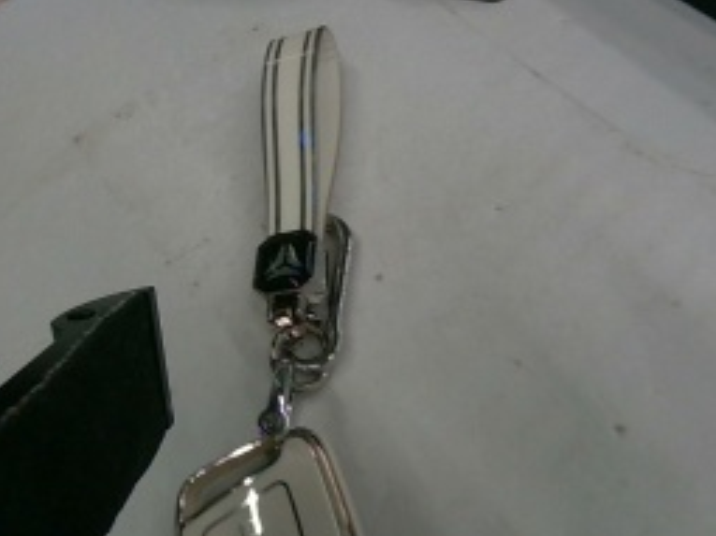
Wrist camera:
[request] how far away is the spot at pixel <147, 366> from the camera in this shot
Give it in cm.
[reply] 8.8 cm
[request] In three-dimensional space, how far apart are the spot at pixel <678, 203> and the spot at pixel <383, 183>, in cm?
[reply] 7.9 cm
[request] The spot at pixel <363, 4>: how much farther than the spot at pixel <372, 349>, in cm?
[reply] 6.2 cm
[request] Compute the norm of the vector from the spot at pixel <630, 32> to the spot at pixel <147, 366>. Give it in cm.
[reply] 17.6 cm
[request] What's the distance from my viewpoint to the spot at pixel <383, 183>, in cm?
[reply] 17.4 cm
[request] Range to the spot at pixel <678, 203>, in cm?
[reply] 15.7 cm
